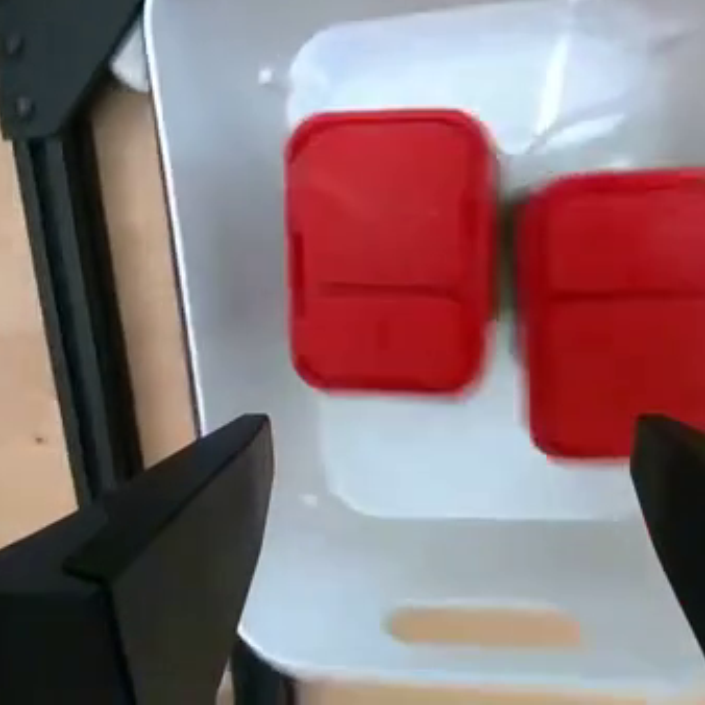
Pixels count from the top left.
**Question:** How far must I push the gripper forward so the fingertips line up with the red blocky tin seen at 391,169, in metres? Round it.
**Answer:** 0.06 m

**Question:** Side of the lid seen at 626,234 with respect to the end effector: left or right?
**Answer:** right

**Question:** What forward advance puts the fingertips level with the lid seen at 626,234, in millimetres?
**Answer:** 47 mm

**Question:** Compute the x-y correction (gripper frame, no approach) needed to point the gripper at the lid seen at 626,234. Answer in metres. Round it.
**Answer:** right by 0.04 m and up by 0.03 m

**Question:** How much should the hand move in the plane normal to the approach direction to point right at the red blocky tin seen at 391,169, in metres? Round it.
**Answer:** left by 0.01 m and up by 0.04 m

